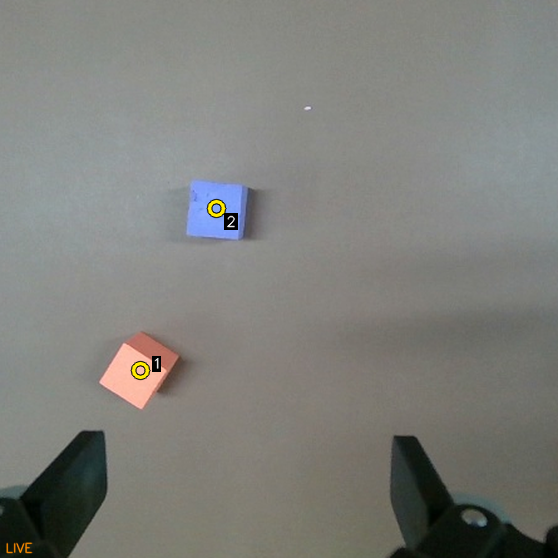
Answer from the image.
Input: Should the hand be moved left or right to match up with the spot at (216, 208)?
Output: left
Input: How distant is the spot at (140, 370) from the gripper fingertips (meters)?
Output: 0.433
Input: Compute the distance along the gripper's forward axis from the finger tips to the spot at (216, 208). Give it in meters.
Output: 0.390
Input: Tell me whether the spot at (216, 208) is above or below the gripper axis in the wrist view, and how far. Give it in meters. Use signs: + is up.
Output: 0.105
